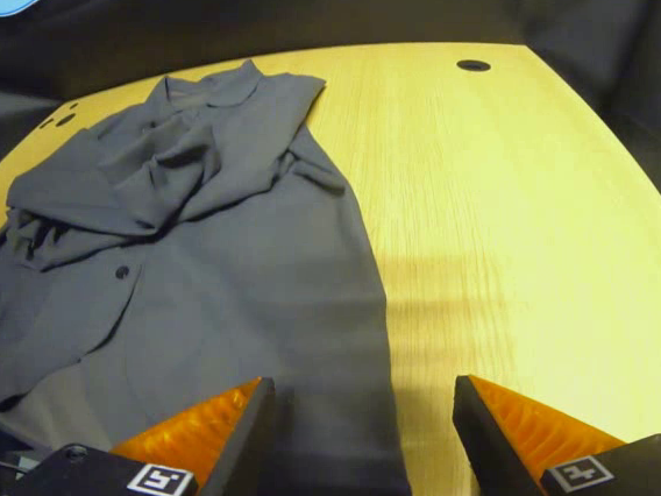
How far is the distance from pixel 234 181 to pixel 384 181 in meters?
0.146

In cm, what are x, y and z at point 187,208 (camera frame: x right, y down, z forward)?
(-13.8, -4.1, 34.1)

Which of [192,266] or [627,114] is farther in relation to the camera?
[627,114]

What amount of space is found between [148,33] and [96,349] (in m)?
0.700

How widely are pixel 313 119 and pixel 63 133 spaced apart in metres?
0.601

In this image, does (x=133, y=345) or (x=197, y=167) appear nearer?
(x=133, y=345)

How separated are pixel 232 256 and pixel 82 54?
0.762 m

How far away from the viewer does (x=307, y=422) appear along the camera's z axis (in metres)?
0.198

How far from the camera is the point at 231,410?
0.399 feet

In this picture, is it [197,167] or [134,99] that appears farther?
[134,99]

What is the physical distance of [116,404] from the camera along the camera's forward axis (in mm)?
216

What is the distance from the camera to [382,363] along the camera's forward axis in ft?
0.716

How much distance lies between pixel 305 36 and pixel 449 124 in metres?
0.409

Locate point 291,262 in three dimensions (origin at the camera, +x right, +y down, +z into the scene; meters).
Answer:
(-0.030, 0.013, 0.290)

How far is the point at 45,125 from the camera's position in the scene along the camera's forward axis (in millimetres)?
706

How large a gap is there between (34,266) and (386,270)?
0.400 metres

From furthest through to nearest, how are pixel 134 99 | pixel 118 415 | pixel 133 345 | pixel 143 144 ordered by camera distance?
pixel 134 99, pixel 143 144, pixel 133 345, pixel 118 415

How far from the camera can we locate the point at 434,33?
581 mm

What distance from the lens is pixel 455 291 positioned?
248mm

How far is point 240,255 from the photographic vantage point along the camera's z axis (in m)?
0.304

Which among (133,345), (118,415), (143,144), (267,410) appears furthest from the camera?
(143,144)

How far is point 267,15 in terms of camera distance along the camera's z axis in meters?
0.563

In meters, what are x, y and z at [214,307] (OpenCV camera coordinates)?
(-0.087, 0.052, 0.269)
